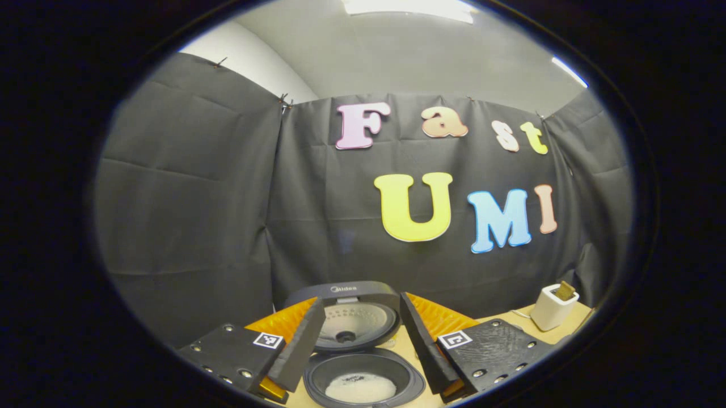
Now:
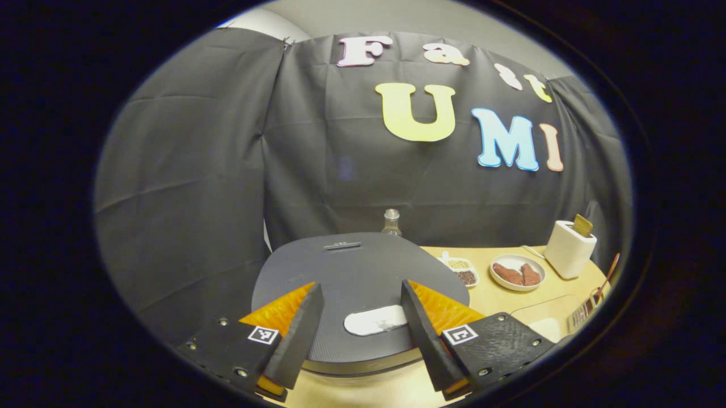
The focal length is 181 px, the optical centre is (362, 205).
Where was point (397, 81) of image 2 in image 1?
[396, 171]
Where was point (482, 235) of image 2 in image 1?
[477, 309]
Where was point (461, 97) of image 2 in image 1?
[459, 180]
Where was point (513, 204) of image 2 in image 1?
[505, 278]
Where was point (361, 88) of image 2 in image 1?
[359, 180]
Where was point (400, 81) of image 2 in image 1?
[398, 171]
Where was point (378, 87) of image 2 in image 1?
[376, 181]
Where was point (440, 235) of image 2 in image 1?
hidden
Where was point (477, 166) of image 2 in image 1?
[470, 254]
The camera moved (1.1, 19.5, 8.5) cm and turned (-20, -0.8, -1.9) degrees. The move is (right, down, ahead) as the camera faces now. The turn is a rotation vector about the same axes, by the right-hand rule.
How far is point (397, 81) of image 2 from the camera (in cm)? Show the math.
Same point in image 1: (396, 171)
Lens distortion: too large to triangulate
Depth ~ 60.3 cm
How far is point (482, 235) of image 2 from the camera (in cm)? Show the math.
Same point in image 1: (477, 309)
Lens distortion: too large to triangulate
Depth ~ 66.5 cm
